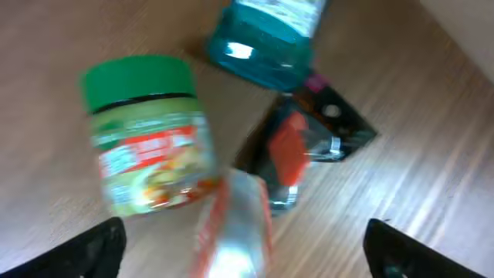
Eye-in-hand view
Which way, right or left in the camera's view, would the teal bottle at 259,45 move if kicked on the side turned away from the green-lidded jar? left
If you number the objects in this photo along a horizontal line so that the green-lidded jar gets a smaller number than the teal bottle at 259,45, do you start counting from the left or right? left
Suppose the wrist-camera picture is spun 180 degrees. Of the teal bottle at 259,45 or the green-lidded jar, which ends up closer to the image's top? the green-lidded jar
